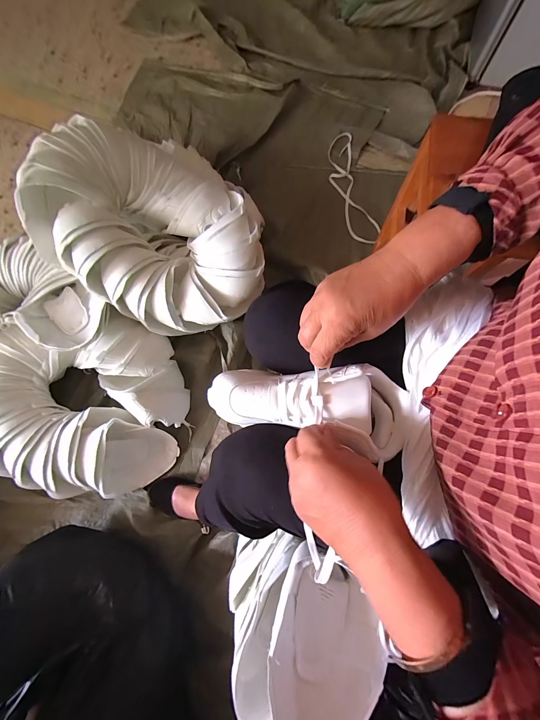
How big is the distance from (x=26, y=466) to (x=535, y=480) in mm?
894

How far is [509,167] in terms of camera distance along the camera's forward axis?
24.7cm

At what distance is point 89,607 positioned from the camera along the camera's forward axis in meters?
0.569

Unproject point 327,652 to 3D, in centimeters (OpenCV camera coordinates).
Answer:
(8.1, 41.2, 40.8)

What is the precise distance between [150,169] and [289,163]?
1.716 ft

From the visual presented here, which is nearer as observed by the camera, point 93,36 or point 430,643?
point 430,643

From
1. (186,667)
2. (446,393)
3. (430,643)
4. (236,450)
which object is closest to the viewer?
(430,643)

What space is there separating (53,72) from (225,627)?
6.421 feet

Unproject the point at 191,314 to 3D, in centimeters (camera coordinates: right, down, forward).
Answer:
(-18.9, -11.1, 70.2)

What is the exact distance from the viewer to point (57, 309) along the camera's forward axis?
71.4 centimetres

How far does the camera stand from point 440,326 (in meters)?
0.330

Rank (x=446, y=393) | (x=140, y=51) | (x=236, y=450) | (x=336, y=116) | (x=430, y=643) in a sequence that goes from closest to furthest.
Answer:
1. (x=430, y=643)
2. (x=446, y=393)
3. (x=236, y=450)
4. (x=336, y=116)
5. (x=140, y=51)

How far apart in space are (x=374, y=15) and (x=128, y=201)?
1312 millimetres

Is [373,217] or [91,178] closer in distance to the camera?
[91,178]

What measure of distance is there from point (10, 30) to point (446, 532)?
2193mm

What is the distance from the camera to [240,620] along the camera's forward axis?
45.5cm

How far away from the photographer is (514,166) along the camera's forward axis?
245 millimetres

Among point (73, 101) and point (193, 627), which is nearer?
point (193, 627)

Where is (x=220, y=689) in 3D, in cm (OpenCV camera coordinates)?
(-10.5, 69.4, 61.1)

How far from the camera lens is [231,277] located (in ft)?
2.224

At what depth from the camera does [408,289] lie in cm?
26.6

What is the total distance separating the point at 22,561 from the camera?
58.9 cm

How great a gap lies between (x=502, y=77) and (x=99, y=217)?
1450 mm
